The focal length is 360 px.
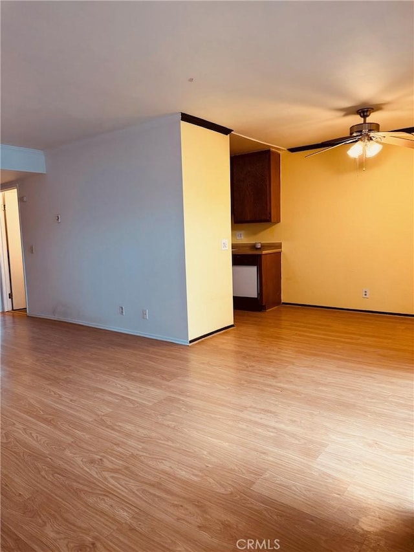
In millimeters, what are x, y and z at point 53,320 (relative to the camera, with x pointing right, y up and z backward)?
(-2344, -681, -5543)

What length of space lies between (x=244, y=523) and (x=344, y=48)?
2.83 m

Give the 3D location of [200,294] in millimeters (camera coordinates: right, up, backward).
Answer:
(-77, -212, -4105)

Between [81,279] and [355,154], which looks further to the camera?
[81,279]

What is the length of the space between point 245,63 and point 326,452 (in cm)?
258

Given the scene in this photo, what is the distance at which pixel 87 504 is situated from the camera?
5.51ft

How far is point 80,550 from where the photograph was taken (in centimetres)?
143

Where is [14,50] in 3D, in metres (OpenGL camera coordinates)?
(-1.22, 1.43, -2.30)

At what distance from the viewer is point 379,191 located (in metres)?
4.96

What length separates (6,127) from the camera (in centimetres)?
391

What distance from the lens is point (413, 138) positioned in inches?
174

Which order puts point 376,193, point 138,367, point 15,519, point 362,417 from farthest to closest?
1. point 376,193
2. point 138,367
3. point 362,417
4. point 15,519

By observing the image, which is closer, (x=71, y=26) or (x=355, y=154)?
(x=71, y=26)

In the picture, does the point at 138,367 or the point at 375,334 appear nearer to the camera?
the point at 138,367

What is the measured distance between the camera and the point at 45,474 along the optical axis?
1908 millimetres

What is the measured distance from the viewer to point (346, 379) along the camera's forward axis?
2984mm

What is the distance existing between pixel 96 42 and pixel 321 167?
3.98 meters

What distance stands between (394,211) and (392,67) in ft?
8.20

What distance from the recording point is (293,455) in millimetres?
1999

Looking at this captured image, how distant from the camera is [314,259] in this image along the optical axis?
5.64 metres

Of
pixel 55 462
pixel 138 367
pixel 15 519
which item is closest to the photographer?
pixel 15 519

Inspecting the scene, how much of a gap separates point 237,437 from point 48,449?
1.12m

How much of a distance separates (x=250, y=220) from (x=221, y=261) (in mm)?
1731
